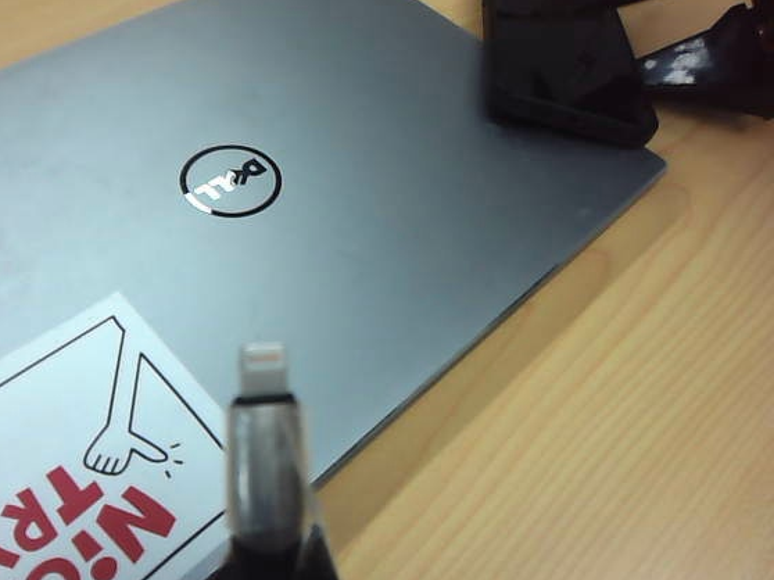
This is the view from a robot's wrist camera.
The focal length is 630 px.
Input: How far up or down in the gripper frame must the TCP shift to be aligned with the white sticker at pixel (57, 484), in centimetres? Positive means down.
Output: 5.6
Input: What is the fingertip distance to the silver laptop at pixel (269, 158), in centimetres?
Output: 19.5
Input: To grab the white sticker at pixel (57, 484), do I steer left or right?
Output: left
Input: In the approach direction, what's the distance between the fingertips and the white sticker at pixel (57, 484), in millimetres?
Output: 67
